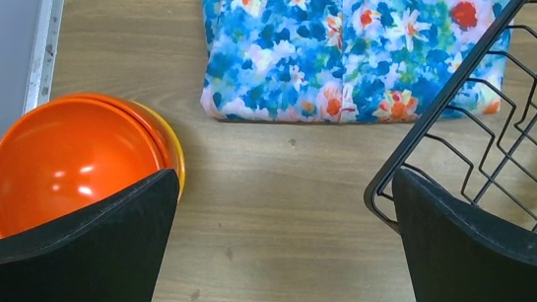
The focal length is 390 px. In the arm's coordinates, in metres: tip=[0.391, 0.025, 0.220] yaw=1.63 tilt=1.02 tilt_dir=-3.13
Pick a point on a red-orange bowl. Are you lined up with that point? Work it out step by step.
Red-orange bowl: at (75, 151)
Where the gripper would land, going straight down: (275, 181)
Error right in the image ≈ -0.137 m
Error up in the image ≈ 0.019 m
Image right, in the arm's axes = (cos(yaw), sin(yaw)) = (cos(1.63), sin(1.63)) = (-0.059, 0.998)
Image up, in the arm's axes = (-sin(yaw), cos(yaw)) = (-0.998, -0.059)
Move = error right · image right + error up · image up = -0.137 · (-0.059, 0.998) + 0.019 · (-0.998, -0.059) = (-0.011, -0.138) m
New position = tip + move = (0.391, 0.025) + (-0.011, -0.138) = (0.380, -0.113) m
Length of the move = √((-0.011)² + (-0.138)²) = 0.138 m
Lined up (within 0.02 m)? 0.138 ≥ 0.02, so no
